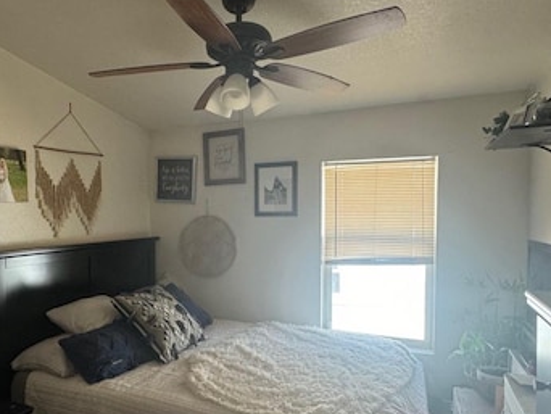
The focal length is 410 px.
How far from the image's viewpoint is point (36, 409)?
1.92 m

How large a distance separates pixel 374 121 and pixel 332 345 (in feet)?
5.52

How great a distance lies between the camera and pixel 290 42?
5.52 feet

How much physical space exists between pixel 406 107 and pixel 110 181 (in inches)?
91.4

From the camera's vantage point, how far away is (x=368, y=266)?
3.40 meters

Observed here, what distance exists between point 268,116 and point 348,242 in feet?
3.92

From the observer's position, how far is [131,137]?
3.46m

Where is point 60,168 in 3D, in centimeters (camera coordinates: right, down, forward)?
(-150, -27, 267)

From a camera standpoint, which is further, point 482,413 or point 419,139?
point 419,139

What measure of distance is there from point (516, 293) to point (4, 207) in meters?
3.34

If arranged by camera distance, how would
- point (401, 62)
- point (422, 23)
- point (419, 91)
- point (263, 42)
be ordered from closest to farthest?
point (263, 42) → point (422, 23) → point (401, 62) → point (419, 91)

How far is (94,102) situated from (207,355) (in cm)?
204

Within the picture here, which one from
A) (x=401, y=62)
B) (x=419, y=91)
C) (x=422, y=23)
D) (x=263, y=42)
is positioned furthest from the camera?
(x=419, y=91)

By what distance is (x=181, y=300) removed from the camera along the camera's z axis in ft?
10.2

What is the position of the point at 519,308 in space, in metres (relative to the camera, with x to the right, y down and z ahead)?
(1.57, 0.69, 3.05)

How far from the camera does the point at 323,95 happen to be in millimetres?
3070

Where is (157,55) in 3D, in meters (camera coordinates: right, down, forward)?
(-0.69, -0.86, 2.33)

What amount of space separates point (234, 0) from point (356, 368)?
196 cm

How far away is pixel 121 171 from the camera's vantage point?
3.32 metres

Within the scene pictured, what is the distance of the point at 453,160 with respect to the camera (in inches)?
126

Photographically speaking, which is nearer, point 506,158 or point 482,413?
point 482,413

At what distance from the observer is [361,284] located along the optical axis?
341 cm

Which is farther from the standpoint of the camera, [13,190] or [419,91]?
[419,91]
